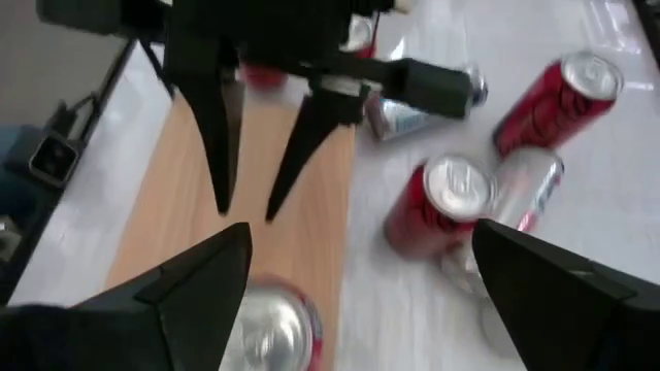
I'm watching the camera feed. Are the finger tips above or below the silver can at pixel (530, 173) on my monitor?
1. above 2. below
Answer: 2.
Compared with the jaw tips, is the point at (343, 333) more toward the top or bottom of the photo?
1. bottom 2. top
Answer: 1.
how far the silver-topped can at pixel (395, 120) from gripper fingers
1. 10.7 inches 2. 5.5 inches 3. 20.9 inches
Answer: 1.
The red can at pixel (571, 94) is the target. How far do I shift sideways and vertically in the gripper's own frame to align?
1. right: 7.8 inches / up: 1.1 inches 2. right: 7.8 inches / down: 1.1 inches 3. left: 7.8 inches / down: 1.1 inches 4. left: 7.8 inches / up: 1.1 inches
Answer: 1.
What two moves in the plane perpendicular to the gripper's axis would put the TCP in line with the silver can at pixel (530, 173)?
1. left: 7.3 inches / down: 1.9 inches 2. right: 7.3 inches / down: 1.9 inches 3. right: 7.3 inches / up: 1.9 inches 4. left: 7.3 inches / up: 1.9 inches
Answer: 2.
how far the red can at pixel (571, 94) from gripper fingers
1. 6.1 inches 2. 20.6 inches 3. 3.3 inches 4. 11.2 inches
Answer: 4.
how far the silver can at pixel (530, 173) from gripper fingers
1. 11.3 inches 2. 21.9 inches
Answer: 1.
